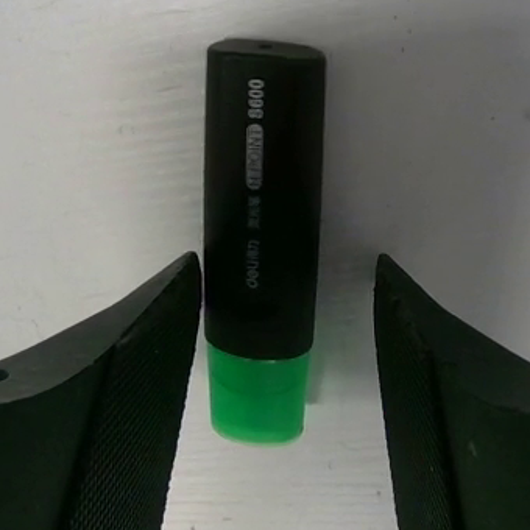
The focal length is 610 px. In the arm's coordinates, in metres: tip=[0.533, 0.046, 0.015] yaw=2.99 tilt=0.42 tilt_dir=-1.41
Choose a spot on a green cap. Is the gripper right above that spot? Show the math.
Green cap: pixel (257, 393)
Spot straight below the gripper: (286, 267)
Error right in the picture ≈ -0.003 m
Error up in the picture ≈ -0.021 m
Picture right, in the arm's axes = (cos(yaw), sin(yaw)) = (cos(2.99), sin(2.99)) = (-0.989, 0.151)
Picture up, in the arm's axes = (-sin(yaw), cos(yaw)) = (-0.151, -0.989)
Move = error right × picture right + error up × picture up = -0.003 × (-0.989, 0.151) + (-0.021) × (-0.151, -0.989) = (0.006, 0.020) m
New position = tip + move = (0.533, 0.046) + (0.006, 0.020) = (0.539, 0.066) m
Length of the move = √(0.006² + 0.020²) = 0.021 m
Lined up (within 0.02 m)? 0.021 ≥ 0.02, so no
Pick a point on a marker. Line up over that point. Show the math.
Marker: pixel (265, 111)
Spot straight below the gripper: (286, 267)
Error right in the picture ≈ -0.001 m
Error up in the picture ≈ 0.045 m
Picture right, in the arm's axes = (cos(yaw), sin(yaw)) = (cos(2.99), sin(2.99)) = (-0.989, 0.151)
Picture up, in the arm's axes = (-sin(yaw), cos(yaw)) = (-0.151, -0.989)
Move = error right × picture right + error up × picture up = -0.001 × (-0.989, 0.151) + 0.045 × (-0.151, -0.989) = (-0.006, -0.045) m
New position = tip + move = (0.533, 0.046) + (-0.006, -0.045) = (0.527, 0.001) m
Length of the move = √((-0.006)² + (-0.045)²) = 0.045 m
Lined up already (within 0.02 m)? 0.045 ≥ 0.02, so no
